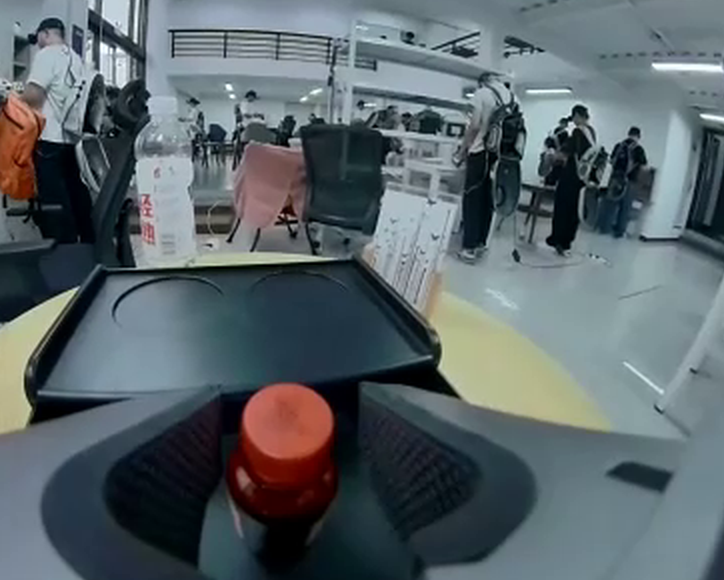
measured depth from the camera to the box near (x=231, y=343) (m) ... 0.18
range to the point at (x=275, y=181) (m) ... 1.76
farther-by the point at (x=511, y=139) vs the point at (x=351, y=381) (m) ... 1.88
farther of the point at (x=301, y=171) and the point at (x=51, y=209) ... point at (x=301, y=171)
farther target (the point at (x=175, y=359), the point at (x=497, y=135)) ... point at (x=497, y=135)
